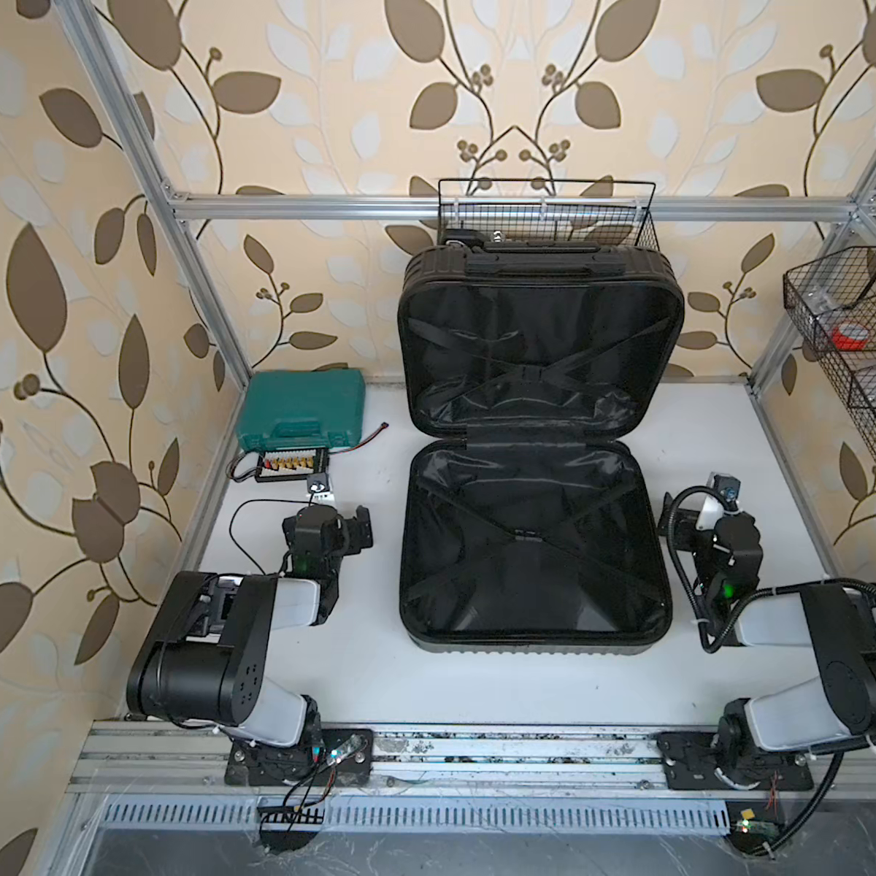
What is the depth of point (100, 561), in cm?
80.4
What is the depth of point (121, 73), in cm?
80.5
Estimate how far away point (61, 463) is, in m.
0.728
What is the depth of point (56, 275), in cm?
72.2
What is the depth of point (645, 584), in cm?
83.3
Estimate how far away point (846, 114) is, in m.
0.839
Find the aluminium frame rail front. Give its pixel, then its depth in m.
(428, 782), 0.743 m
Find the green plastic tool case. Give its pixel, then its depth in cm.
(281, 409), 113.3 cm
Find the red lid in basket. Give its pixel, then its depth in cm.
(853, 336), 82.7 cm
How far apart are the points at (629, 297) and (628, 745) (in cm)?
67.3
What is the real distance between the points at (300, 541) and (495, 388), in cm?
46.2
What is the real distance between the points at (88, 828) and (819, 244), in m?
1.485
